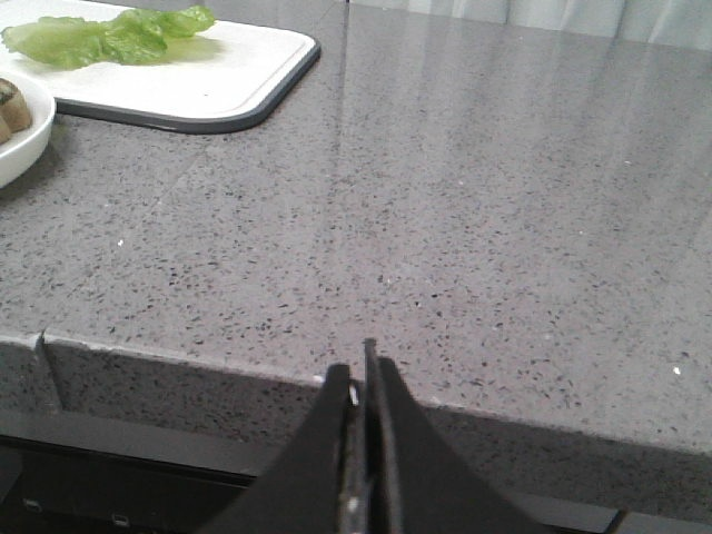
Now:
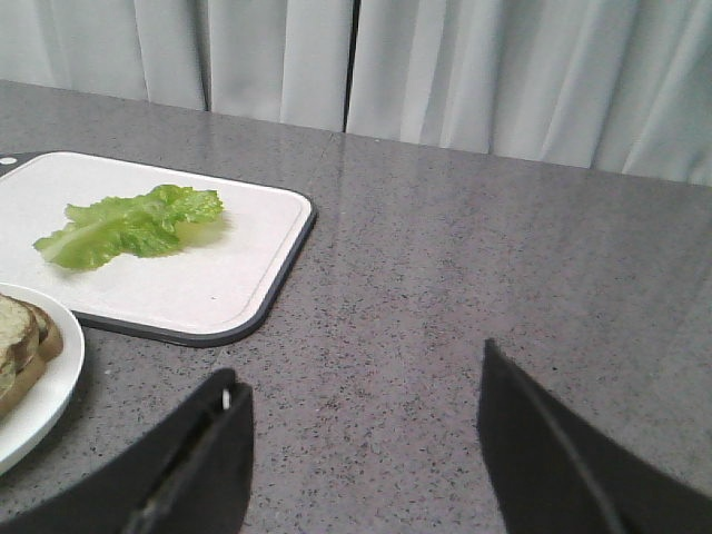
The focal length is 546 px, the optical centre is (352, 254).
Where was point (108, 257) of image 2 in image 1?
[87, 62]
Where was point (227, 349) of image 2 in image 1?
[223, 137]
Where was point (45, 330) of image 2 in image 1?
[9, 94]
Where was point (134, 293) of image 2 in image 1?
[115, 88]
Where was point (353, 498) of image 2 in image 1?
[375, 249]
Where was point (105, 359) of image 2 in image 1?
[82, 137]
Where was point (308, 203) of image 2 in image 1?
[311, 39]
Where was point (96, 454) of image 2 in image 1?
[69, 203]
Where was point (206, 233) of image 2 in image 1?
[197, 53]
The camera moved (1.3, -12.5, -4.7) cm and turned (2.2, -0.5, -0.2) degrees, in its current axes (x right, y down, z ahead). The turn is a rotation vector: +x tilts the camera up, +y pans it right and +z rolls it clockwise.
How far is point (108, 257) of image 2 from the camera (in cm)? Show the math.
Match in image 1: (87, 62)
Lens distortion: small
Without the rotation = (87, 62) rotated by (-2.2, 0.5, 0.2) degrees = (97, 85)
Parallax in y = 85 - 257 = -172 px
Pixels from centre = 85 - 254 = -169 px
Depth = (focal length × move down - pixels from centre × move ahead) / parallax = (546 × (-12.5) - (-169) × (-4.7)) / (-172) = (-6825 - 794.3) / (-172) = -7619.3 / (-172) = 44.3 cm
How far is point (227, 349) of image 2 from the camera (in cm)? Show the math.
Match in image 1: (223, 137)
Lens distortion: small
Without the rotation = (223, 137) rotated by (-2.2, 0.5, 0.2) degrees = (229, 159)
Parallax in y = 159 - 349 = -190 px
Pixels from centre = 159 - 254 = -95 px
Depth = (focal length × move down - pixels from centre × move ahead) / parallax = (546 × (-12.5) - (-95) × (-4.7)) / (-190) = (-6825 - 446.5) / (-190) = -7271.5 / (-190) = 38.3 cm
